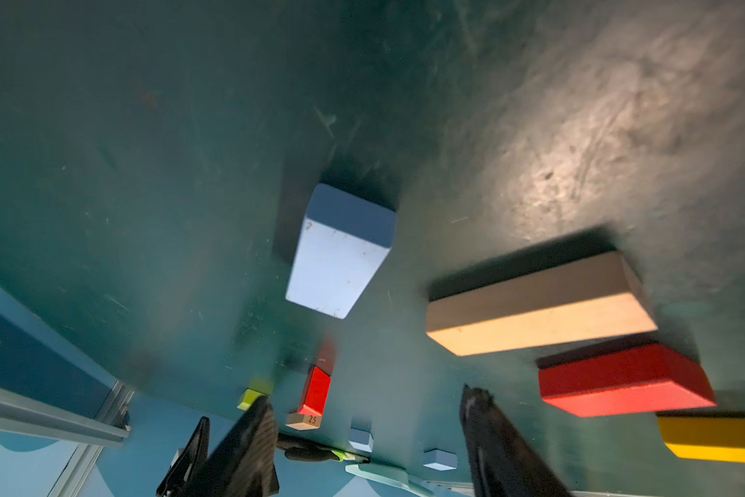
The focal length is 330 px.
the light blue block seen at [349, 227] grip opening	3 centimeters.
depth of the tan block seen at [584, 300]	10 centimeters.
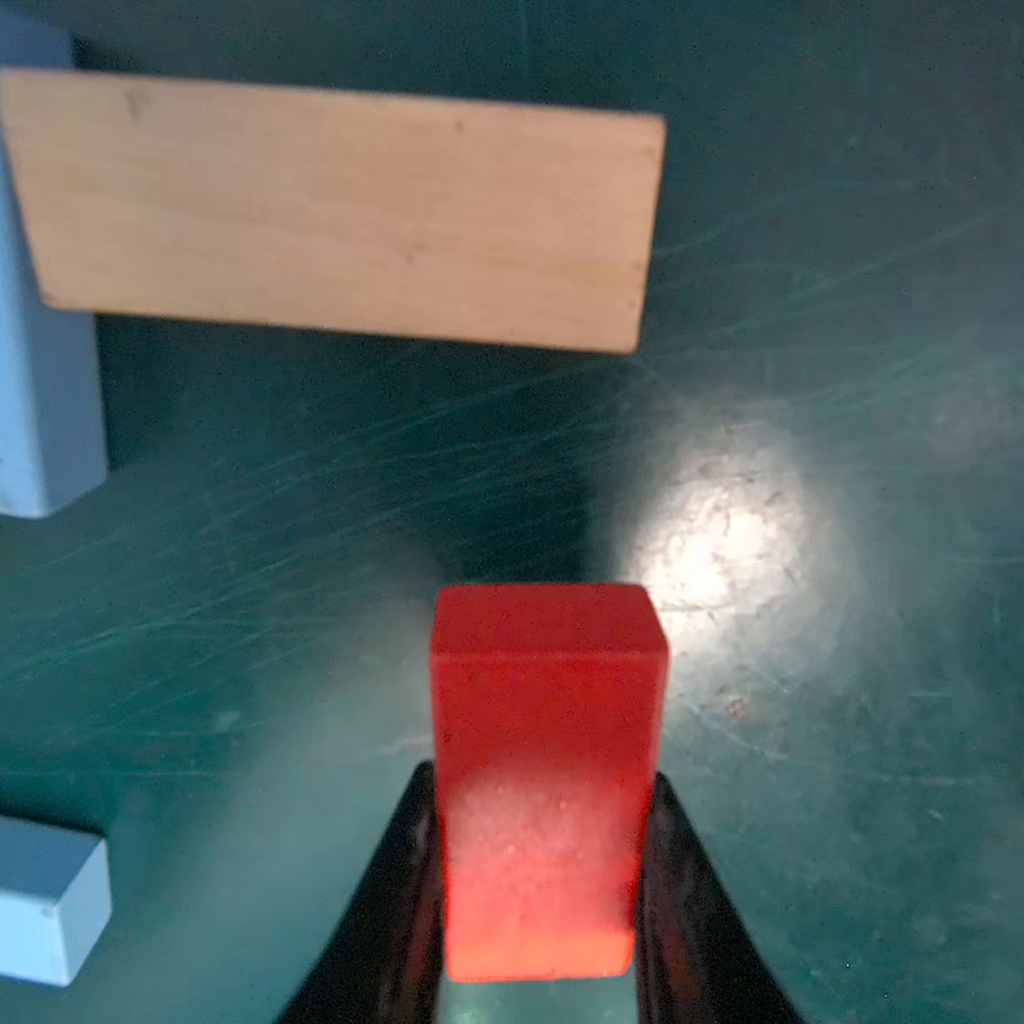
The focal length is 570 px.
the red block seen at [546, 659] grip opening	3 centimeters.
depth of the red block seen at [546, 659]	7 centimeters.
